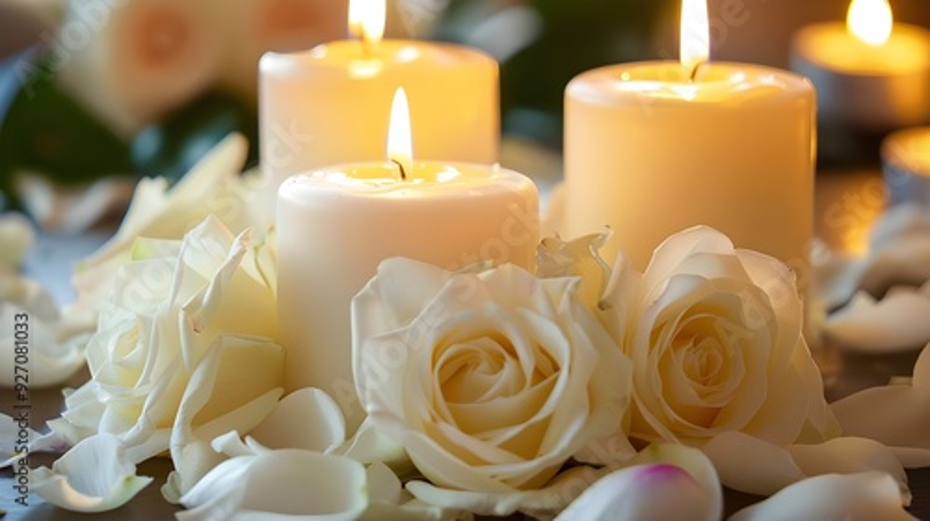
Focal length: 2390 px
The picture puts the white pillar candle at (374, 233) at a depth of 64.2 centimetres.
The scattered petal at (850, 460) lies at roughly 63.1 centimetres from the camera.
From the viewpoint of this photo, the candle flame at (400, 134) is 68.1 centimetres away.
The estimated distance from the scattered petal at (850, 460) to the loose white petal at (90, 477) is 20.3 centimetres.
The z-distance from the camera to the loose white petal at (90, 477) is 64.2 centimetres.
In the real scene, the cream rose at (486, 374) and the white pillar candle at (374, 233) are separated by 5.9 centimetres, point to point.
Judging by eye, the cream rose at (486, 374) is 60.6 centimetres from the camera.
